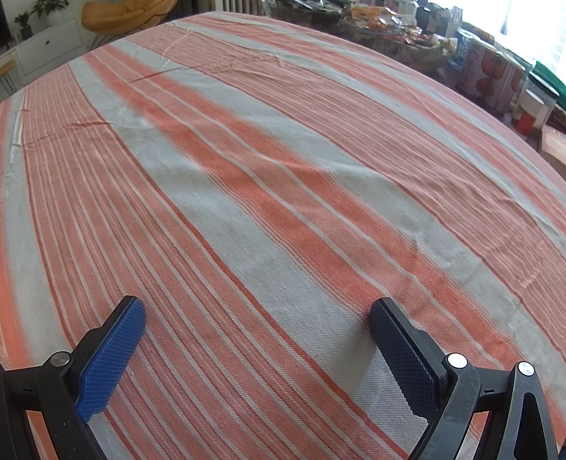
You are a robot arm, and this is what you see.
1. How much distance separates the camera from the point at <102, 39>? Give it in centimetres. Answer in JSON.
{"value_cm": 129.9}
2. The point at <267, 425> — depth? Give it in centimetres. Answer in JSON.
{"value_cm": 8.8}
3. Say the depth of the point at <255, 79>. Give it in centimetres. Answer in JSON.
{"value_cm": 23.1}
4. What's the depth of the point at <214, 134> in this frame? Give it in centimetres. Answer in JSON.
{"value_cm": 17.9}
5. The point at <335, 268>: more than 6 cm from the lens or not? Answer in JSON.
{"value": true}
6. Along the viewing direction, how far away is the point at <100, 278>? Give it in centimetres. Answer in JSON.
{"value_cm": 11.5}
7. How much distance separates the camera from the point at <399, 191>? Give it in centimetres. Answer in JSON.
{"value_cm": 16.0}
